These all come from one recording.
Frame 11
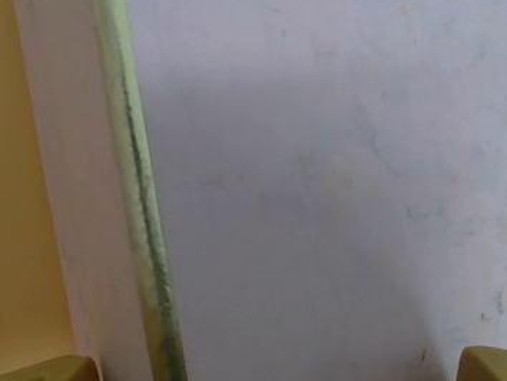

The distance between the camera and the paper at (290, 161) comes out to 3.1 in.
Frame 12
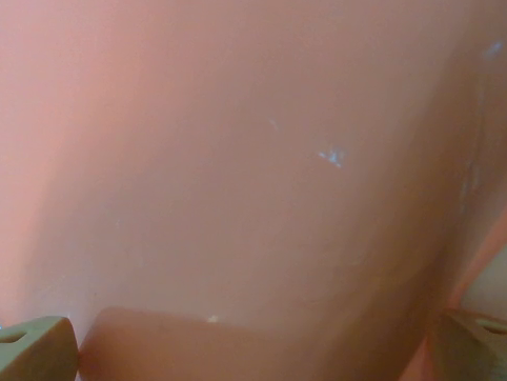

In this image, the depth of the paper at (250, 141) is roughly 3.6 in.
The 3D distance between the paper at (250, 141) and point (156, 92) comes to 1.1 in.
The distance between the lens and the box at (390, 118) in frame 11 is 3.5 in.
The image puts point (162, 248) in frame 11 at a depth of 2.7 in.
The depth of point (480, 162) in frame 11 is 3.9 in.
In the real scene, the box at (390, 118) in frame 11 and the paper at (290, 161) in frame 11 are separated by 0.8 in, point to point.
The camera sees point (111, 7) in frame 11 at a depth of 2.6 in.
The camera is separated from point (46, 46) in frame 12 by 4.5 in.
